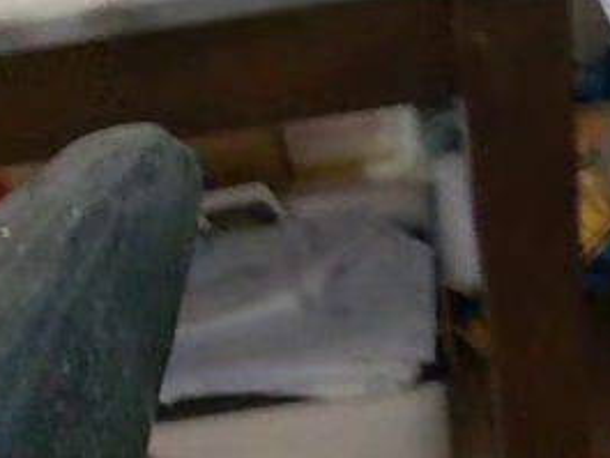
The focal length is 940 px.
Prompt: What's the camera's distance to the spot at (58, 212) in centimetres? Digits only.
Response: 7.8

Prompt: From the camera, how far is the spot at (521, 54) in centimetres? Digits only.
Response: 48.3

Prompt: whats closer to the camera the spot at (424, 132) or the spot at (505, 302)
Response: spot at (505, 302)

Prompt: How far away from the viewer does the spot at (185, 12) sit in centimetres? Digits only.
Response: 45.3

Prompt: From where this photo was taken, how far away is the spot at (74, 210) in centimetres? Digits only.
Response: 7.9

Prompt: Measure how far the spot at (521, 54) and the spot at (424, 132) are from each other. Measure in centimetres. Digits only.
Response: 63.2

